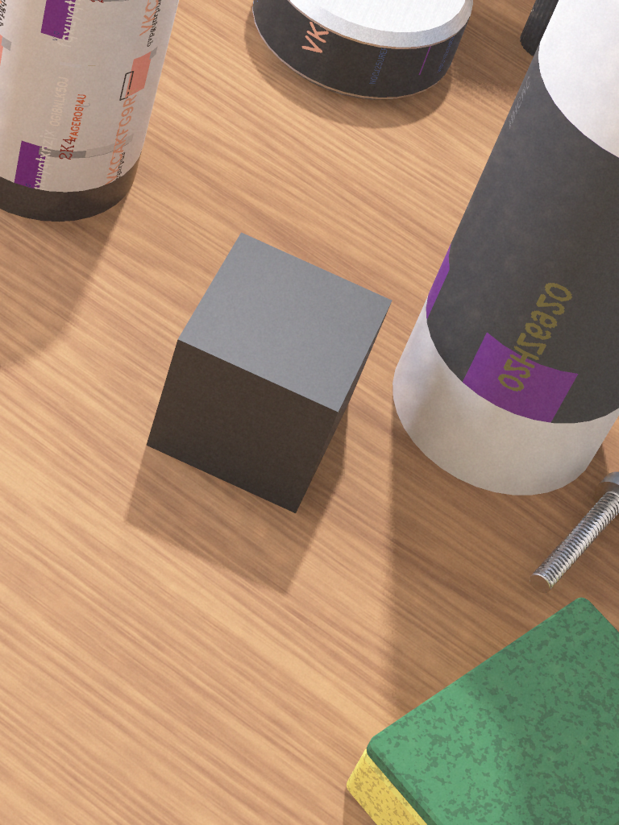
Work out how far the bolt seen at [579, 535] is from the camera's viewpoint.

Roughly 60.7 centimeters.

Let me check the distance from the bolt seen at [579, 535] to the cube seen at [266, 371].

approx 12.4 centimeters

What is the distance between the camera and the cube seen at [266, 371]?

Approximately 56.0 centimeters.

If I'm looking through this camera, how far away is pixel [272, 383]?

55.8 centimeters or so.

